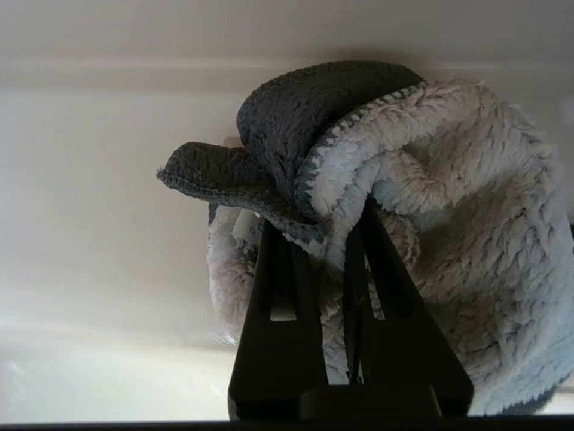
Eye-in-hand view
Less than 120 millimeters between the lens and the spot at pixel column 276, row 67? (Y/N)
N

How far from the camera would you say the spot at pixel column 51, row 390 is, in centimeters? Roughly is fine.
approximately 21 centimeters

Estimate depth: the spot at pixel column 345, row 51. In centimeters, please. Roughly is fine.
approximately 19 centimeters

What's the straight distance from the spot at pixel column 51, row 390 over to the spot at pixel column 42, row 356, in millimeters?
approximately 20 millimeters

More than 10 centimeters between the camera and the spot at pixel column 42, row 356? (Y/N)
Y

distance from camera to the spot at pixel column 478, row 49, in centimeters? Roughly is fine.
approximately 18 centimeters

